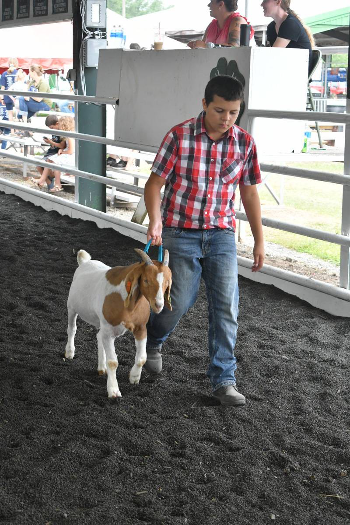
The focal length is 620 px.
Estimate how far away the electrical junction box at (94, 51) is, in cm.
760.2
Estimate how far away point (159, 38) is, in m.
6.484
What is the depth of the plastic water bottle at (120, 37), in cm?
947.7
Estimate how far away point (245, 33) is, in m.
5.574
